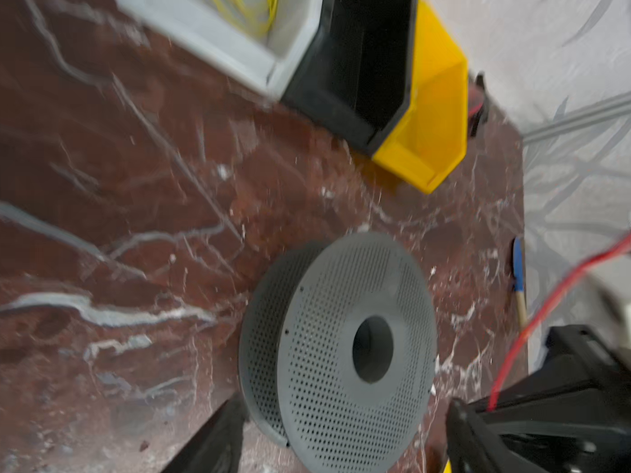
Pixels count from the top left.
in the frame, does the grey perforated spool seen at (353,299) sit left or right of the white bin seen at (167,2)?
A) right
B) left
A) right
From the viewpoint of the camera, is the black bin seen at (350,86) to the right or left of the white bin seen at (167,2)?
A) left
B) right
B) right
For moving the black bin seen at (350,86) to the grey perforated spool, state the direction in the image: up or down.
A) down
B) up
A) down
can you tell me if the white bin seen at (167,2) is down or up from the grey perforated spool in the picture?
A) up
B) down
A) up
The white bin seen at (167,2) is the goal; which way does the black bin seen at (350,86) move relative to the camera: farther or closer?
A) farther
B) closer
B) closer
